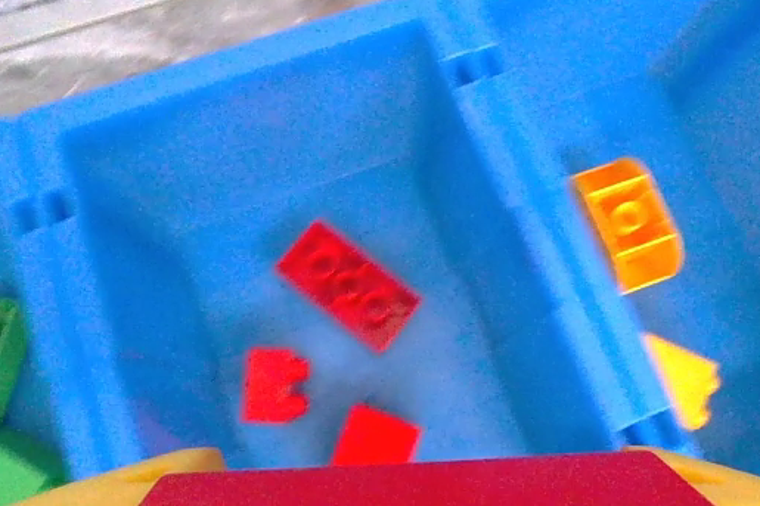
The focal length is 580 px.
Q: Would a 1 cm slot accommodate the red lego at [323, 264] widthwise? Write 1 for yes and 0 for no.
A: 0
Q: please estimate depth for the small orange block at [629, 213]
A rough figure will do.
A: about 27 cm
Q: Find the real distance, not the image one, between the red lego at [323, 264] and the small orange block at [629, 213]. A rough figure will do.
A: about 14 cm
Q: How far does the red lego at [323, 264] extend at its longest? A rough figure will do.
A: about 6 cm
